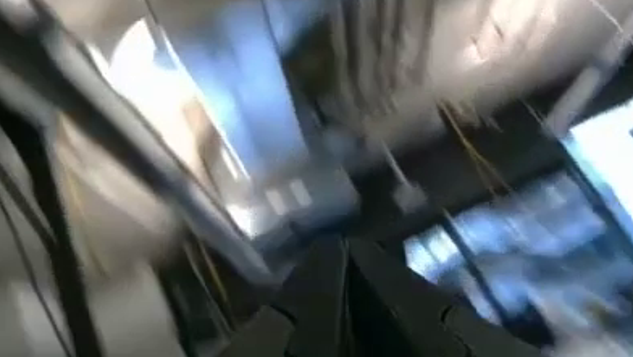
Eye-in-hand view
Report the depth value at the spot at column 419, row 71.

roughly 3585 millimetres

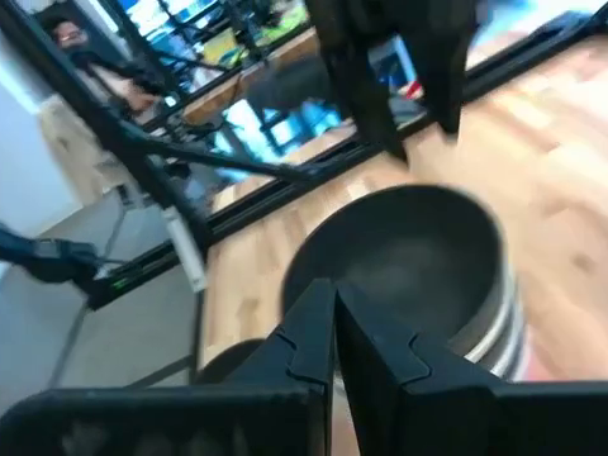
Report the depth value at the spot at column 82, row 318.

roughly 2842 millimetres

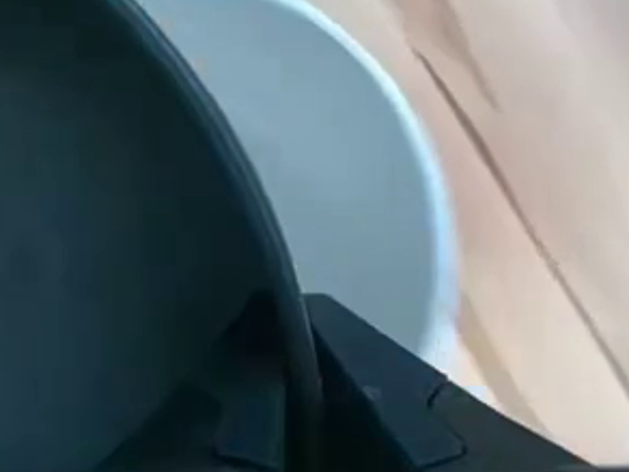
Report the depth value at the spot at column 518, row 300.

roughly 283 millimetres

